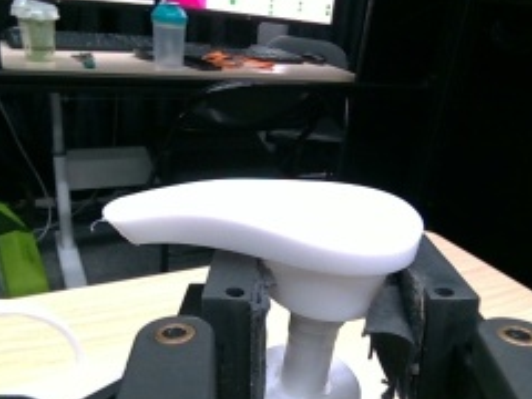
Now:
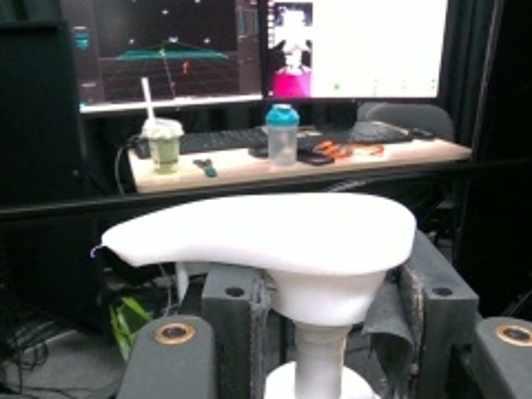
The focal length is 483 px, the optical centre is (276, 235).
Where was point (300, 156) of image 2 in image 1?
[187, 61]
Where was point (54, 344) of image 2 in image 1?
out of view
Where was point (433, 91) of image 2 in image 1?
[327, 18]
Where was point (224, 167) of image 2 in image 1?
[105, 62]
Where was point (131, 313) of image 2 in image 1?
[2, 218]
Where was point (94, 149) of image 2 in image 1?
out of view
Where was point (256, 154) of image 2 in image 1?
[142, 56]
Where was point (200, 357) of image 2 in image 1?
on the gripper
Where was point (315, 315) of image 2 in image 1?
moved
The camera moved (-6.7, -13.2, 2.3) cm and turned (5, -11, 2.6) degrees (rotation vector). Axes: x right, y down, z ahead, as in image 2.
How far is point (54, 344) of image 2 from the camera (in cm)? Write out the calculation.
Same point in image 1: out of view, so can't triangulate
Estimated depth: about 181.9 cm
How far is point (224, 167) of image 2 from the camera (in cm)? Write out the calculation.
Same point in image 1: (105, 62)
Lens distortion: small
Corrected for the turn = (105, 62) rotated by (-5, 11, -2.6) degrees = (201, 121)
Disparity in y = 121 - 167 = -46 px
Pixels from centre = 121 - 235 = -114 px
Depth = (focal length * move down - pixels from centre * move ahead) / disparity = (483 * (-13.2) - (-114) * 2.3) / (-46) = (-6375.6 - (-262.2)) / (-46) = -6113.4 / (-46) = 132.9 cm
